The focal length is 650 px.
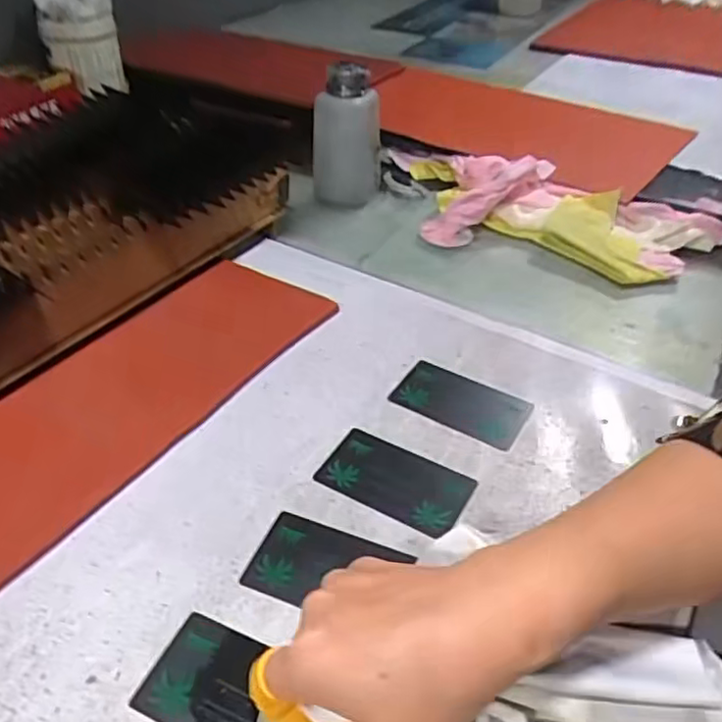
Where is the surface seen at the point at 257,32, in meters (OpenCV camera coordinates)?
(-0.186, -0.591, 1.179)

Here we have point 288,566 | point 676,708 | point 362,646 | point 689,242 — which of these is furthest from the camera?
point 689,242

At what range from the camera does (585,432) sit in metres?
0.415

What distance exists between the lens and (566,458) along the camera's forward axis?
1.312ft

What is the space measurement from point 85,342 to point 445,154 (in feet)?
1.446

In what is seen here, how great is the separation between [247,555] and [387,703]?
13.5 centimetres

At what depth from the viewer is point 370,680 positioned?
0.233 meters

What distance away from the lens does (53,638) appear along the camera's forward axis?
1.022 feet

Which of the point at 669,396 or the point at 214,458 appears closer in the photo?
the point at 214,458

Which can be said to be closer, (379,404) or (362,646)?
(362,646)

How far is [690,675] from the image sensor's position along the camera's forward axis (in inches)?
10.98

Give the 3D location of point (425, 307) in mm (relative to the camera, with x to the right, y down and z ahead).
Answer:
(52, -43, 532)

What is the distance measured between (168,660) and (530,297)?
380 millimetres

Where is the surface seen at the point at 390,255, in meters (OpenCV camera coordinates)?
(0.027, -0.096, 0.598)

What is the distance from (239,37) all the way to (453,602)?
120.0cm

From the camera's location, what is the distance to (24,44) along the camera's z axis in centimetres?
87.5

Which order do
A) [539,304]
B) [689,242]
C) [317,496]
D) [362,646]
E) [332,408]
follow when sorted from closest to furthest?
[362,646] < [317,496] < [332,408] < [539,304] < [689,242]

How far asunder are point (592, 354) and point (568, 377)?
0.037 m

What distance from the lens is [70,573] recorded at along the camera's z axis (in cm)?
33.7

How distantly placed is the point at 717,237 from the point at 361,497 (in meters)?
0.430

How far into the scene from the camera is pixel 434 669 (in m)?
0.236

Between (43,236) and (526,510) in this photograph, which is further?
(43,236)

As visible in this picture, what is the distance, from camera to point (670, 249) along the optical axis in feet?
1.901
